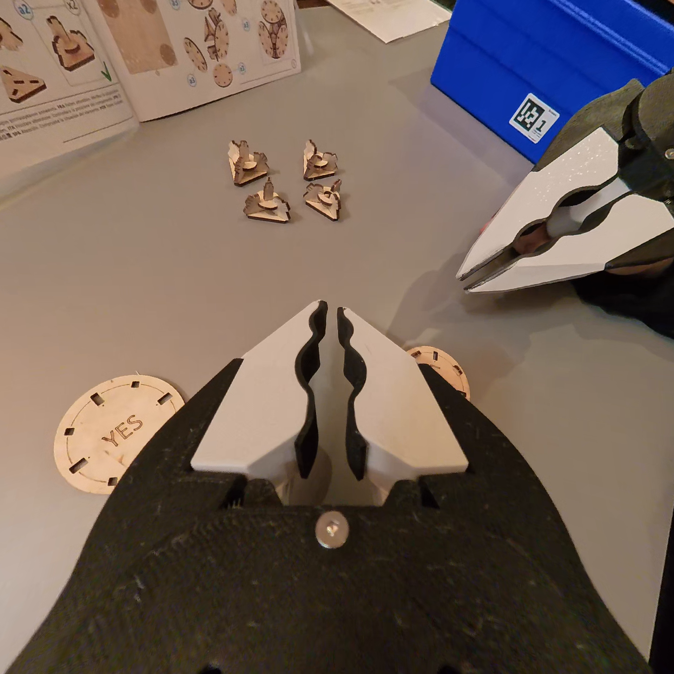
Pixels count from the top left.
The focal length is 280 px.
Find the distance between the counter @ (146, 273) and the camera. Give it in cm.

~16.9 centimetres

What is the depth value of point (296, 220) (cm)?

~21.3 centimetres

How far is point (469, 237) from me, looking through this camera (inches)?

~9.9 inches

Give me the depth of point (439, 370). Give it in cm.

~18.7 centimetres

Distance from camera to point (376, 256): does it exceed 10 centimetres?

yes

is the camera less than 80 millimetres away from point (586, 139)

no

